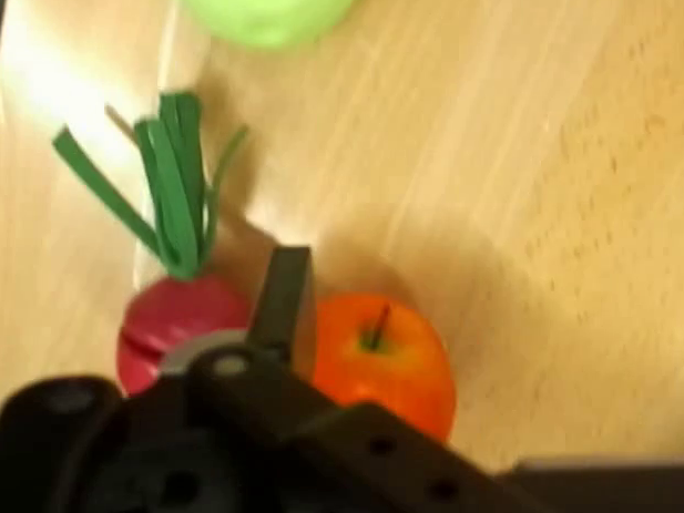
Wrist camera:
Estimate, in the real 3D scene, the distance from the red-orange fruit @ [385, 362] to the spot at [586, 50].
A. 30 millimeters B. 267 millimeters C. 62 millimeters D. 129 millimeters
D
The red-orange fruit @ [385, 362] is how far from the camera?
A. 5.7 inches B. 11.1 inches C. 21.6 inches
B
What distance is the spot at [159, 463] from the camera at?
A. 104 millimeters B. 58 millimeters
A
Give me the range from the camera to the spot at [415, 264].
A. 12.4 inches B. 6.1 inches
A
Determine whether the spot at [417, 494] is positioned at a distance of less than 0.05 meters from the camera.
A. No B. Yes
A
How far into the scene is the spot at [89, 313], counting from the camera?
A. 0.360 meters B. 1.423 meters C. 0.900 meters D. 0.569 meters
A
